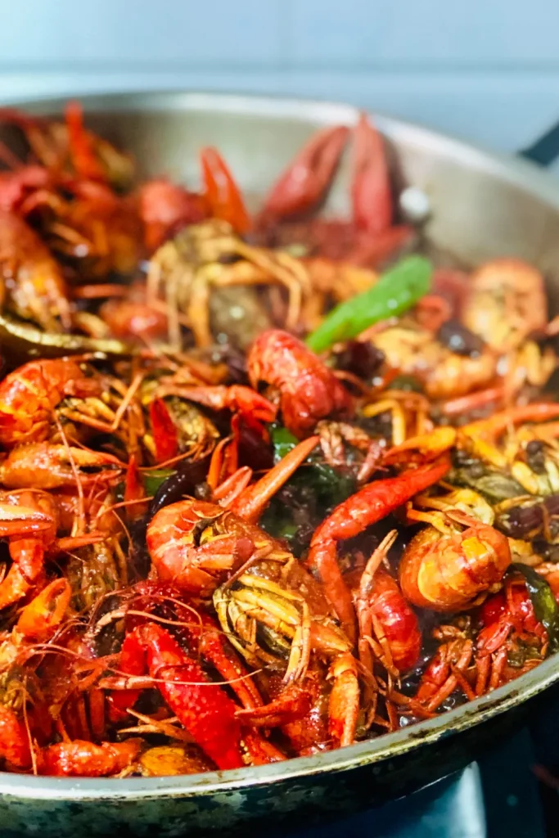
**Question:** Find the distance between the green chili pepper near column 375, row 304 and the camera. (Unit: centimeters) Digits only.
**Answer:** 40.0

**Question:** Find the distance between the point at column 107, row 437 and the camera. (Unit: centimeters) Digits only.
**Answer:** 32.2

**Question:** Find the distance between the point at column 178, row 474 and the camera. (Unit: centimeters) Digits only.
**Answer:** 31.2

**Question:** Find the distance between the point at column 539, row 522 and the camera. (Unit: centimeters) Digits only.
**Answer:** 32.3

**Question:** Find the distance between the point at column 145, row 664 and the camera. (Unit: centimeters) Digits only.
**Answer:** 29.1

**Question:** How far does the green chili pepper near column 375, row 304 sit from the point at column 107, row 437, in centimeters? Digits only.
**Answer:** 12.0

